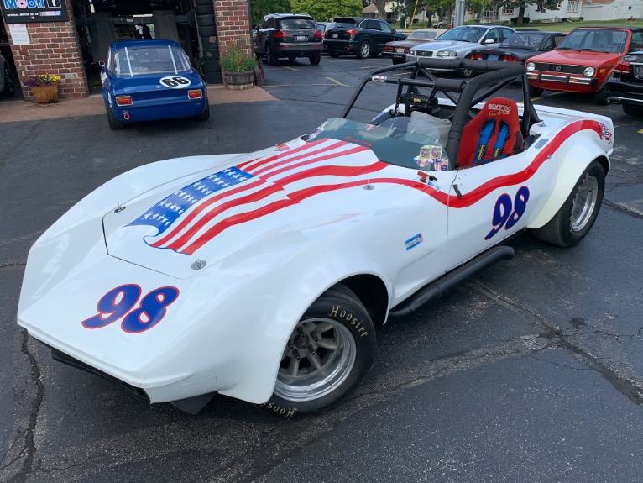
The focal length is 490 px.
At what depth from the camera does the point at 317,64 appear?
18.3 meters

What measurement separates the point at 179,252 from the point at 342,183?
1058mm

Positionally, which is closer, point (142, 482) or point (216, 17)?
point (142, 482)

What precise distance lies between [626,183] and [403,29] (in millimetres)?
52110

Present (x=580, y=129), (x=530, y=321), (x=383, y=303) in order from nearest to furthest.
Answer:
(x=383, y=303) → (x=530, y=321) → (x=580, y=129)

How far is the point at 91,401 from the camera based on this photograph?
2.62 meters

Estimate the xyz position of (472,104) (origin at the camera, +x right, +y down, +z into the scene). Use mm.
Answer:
(1008, -915, 3264)

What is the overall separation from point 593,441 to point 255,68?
12.6 metres

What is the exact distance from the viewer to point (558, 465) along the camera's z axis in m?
2.23

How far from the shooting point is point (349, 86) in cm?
1295

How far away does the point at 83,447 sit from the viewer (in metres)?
2.34

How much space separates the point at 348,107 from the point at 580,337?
8.03 feet

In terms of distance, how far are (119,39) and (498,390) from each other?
16944 millimetres

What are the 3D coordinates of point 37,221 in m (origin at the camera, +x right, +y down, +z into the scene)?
(-2.92, -0.21, 5.01)

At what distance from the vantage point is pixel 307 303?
2168 mm

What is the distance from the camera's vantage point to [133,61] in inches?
350

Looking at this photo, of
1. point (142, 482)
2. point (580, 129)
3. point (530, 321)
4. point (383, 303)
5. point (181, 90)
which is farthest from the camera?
point (181, 90)

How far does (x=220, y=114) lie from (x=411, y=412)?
335 inches

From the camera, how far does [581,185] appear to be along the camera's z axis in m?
4.04

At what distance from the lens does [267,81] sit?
14055 mm

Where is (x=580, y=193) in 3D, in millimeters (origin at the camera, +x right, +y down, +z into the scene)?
(2242, -414, 4227)

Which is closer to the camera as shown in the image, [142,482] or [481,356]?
[142,482]

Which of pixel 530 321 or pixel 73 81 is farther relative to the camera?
pixel 73 81
